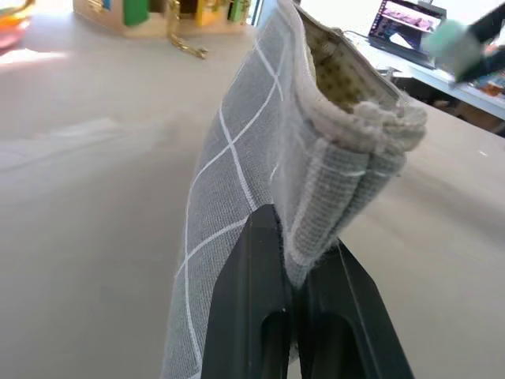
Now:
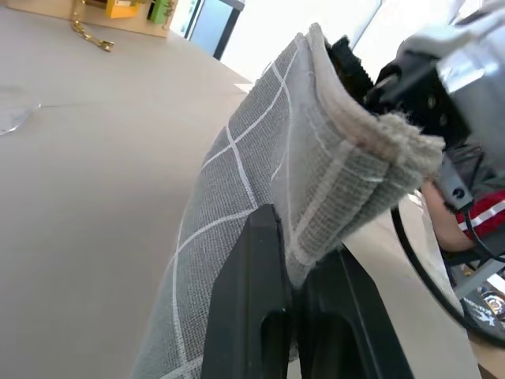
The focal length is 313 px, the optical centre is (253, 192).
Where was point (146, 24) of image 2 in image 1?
[227, 24]
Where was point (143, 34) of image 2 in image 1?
[226, 34]
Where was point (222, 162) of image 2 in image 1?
moved
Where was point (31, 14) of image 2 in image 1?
[141, 39]
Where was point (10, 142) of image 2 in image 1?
[165, 153]
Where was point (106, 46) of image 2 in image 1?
[202, 54]
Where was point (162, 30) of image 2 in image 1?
[241, 26]
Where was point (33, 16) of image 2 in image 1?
[143, 41]
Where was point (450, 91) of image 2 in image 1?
out of view
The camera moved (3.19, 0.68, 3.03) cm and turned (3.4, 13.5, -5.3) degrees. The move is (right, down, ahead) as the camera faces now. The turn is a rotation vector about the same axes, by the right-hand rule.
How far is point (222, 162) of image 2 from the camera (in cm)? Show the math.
In image 1: it moved, so can't triangulate
Depth ≈ 13.0 cm
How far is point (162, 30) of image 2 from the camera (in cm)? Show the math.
In image 1: (241, 26)
Lens distortion: small
With the camera's turn undone = (241, 26) rotated by (-3.4, -13.5, 5.3) degrees = (182, 41)
Disparity in x = 182 - 162 = 20 px
Pixels from centre = 182 - 253 = -71 px
Depth = (focal length * move right - pixels from centre * move ahead) / disparity = (313 * 3.19 - (-71) * 3.03) / 20 = (998.47 - (-215.13)) / 20 = 1213.6 / 20 = 60.7 cm
